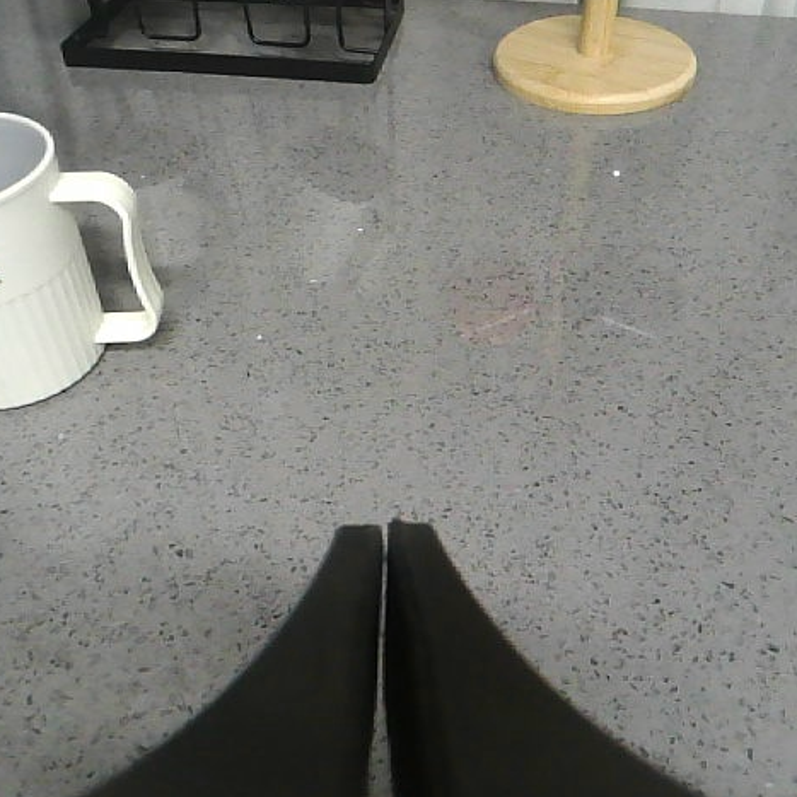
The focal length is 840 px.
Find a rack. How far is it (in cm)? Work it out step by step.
Location: (328, 36)
Edges: (67, 38), (393, 38)
Apparent span = 393 − 67 = 326 px
Actual span ≈ 23.1 cm
Distance from the camera = focal length × actual span / apparent span = 840 × 23.1 / 326 = 59.5 cm
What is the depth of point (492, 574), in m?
0.29
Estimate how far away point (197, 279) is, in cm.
42.2
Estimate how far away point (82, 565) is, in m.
0.30
